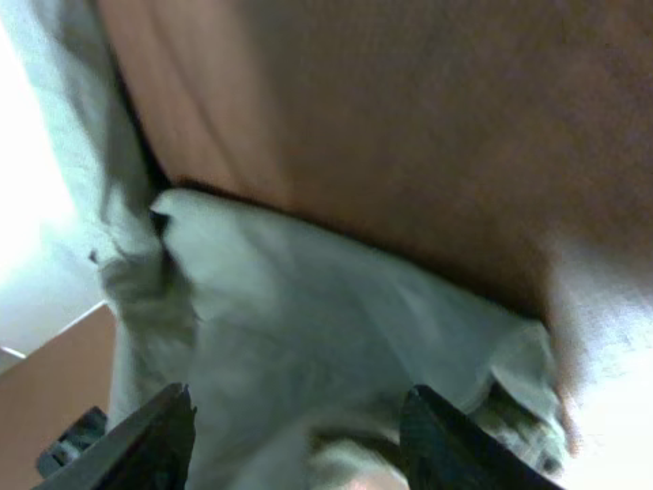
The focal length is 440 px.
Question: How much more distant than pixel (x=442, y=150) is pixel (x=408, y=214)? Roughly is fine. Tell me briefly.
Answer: Estimated 24 mm.

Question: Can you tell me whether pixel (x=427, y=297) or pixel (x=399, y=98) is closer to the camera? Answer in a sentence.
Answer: The nearer one is pixel (x=399, y=98).

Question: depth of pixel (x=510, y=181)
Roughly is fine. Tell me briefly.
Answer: Maybe 90 mm.

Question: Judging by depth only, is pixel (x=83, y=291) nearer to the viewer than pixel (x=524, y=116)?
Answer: no

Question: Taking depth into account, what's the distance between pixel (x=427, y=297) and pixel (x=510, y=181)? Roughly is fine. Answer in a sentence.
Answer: I'd say 54 mm.

